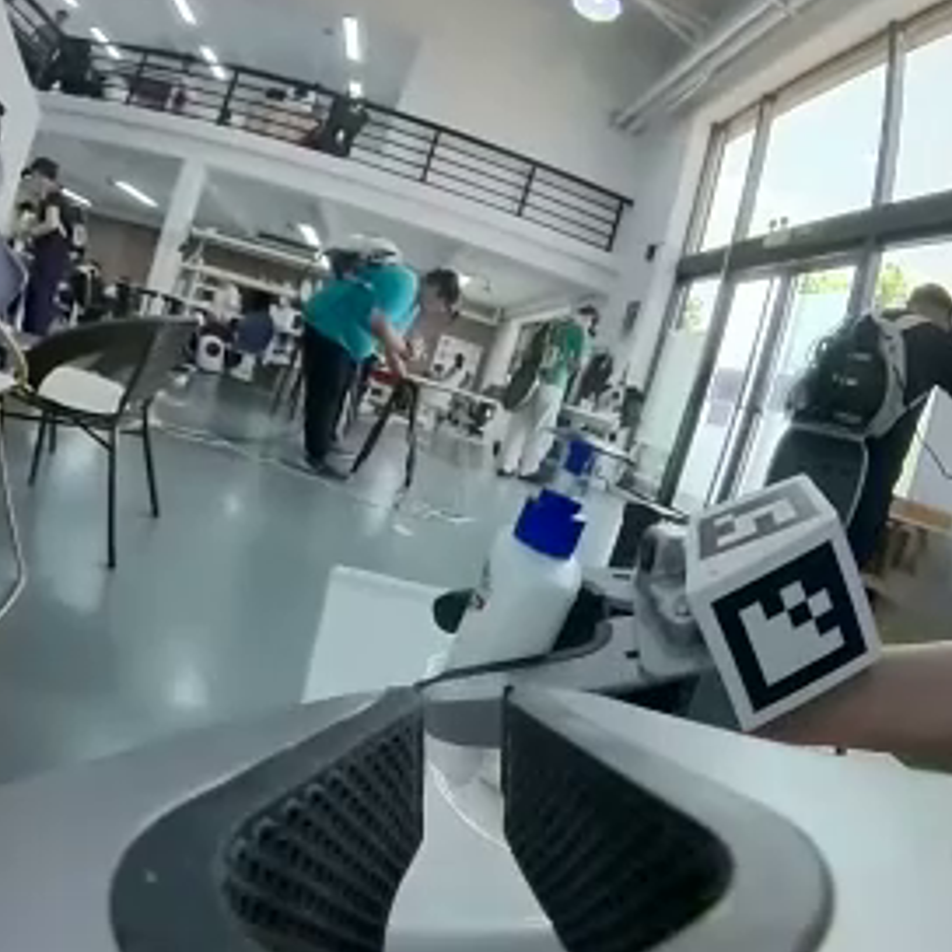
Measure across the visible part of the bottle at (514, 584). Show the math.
Actual span ≈ 3.9 cm
Opposite edges: (485, 571), (568, 608)
Span in the image = sqrt((568 - 485)^2 + (608 - 571)^2) = 91 px
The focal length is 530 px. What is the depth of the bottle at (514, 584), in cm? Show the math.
Depth = focal length * actual span / span in the image = 530 * 3.9 / 91 = 22.7 cm
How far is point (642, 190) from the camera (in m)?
5.92
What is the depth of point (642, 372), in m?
5.44
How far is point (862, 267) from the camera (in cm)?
305.2
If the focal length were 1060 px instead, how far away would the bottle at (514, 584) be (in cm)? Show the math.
Depth = focal length * actual span / span in the image = 1060 * 3.9 / 91 = 45.4 cm
